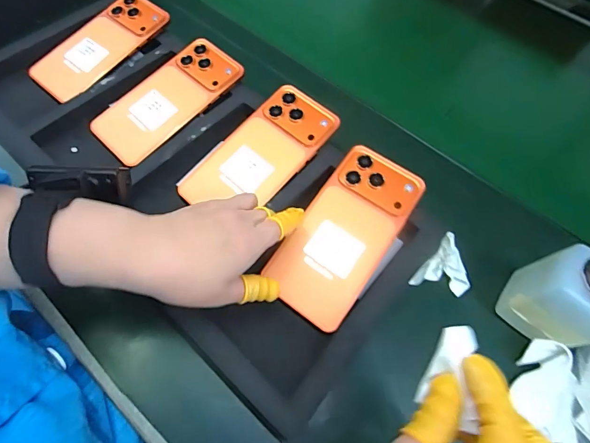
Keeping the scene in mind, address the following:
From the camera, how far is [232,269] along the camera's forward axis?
0.252m

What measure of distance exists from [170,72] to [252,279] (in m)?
0.259

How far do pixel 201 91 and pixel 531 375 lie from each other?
1.282ft

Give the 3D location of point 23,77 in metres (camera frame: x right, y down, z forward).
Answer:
(-0.312, -0.165, 0.394)

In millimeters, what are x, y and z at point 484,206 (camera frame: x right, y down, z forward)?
(193, -17, 411)

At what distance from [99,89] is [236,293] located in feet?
0.933

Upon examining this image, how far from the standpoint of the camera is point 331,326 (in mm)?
312

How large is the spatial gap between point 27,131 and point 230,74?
0.213 metres

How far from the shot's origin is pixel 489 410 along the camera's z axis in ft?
0.648

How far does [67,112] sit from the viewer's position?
36.5 centimetres

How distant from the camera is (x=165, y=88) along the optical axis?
0.387 m

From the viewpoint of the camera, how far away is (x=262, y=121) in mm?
377

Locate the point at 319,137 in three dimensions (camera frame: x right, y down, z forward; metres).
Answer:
(0.023, -0.084, 0.370)

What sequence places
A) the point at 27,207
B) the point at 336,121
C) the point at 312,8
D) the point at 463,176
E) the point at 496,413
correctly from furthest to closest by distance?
the point at 312,8 → the point at 463,176 → the point at 336,121 → the point at 27,207 → the point at 496,413

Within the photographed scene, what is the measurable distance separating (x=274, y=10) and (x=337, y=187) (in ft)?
2.403

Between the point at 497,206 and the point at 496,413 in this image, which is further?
the point at 497,206

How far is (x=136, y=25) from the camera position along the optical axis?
41.7cm

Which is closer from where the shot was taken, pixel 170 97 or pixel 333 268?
pixel 333 268

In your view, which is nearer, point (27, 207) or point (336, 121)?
point (27, 207)

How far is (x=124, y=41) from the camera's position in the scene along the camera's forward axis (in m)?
0.409

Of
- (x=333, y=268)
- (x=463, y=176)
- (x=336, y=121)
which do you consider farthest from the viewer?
(x=463, y=176)

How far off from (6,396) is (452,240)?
35.5cm

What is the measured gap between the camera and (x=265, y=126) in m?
0.375
